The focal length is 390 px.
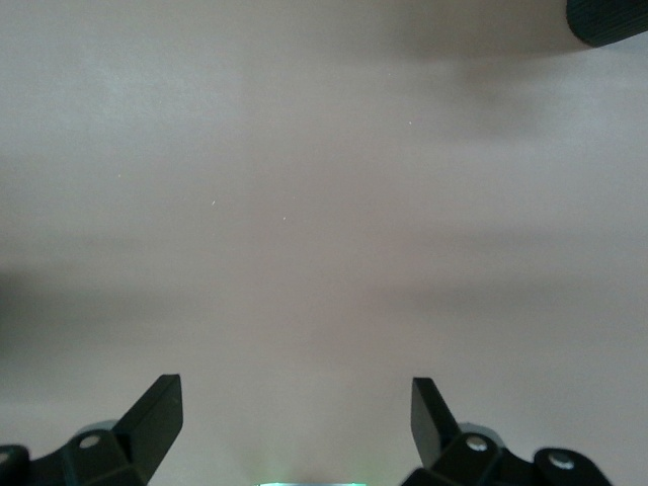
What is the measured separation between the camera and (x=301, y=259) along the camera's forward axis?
0.556 meters

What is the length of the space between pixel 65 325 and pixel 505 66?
71.3 centimetres

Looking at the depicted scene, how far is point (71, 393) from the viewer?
1.992 feet

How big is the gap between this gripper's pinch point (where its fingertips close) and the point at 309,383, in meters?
0.469

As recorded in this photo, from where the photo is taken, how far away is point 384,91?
1.641ft

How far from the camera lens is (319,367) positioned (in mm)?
599

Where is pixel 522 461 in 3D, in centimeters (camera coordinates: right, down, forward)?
(5.3, 5.8, 10.5)

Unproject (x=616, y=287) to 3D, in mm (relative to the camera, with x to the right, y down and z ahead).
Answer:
(425, 62, 569)

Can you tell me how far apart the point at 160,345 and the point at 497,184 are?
0.540 meters

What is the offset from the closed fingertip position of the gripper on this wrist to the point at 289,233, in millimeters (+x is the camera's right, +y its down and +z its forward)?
(-41, -75, 382)

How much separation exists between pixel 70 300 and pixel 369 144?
0.484 meters

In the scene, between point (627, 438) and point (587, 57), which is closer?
point (587, 57)

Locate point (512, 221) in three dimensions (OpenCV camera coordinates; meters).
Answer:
(0.260, -0.033, 0.544)

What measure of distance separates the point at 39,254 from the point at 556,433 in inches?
32.98

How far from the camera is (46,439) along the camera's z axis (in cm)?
62.8

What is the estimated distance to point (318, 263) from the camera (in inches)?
21.95

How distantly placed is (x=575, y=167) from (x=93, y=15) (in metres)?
0.649

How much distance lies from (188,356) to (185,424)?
0.123m

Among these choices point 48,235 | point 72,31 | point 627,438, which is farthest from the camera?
point 627,438

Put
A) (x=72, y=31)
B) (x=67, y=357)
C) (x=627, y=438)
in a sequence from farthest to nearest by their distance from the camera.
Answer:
(x=627, y=438) → (x=67, y=357) → (x=72, y=31)

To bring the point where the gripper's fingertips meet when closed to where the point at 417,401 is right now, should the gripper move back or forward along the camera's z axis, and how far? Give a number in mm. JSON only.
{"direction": "back", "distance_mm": 23}

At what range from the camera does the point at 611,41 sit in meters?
0.462

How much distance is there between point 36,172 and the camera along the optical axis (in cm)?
52.2

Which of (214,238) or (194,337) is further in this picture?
(194,337)

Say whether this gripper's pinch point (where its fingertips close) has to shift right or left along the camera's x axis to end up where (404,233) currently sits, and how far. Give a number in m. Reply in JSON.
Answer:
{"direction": "right", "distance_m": 0.119}

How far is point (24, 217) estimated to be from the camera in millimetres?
537

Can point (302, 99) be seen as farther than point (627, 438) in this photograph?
No
